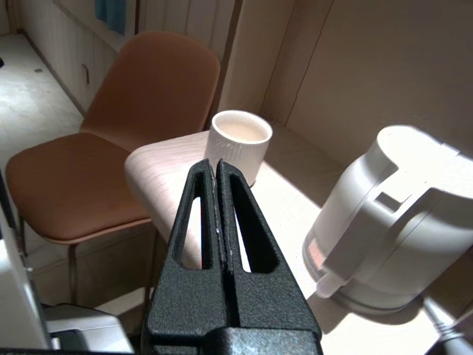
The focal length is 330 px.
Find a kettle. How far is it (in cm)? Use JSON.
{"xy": [395, 221], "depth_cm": 27.1}
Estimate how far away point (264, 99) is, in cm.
74.6
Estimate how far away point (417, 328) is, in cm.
39.6
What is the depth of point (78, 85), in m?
2.19
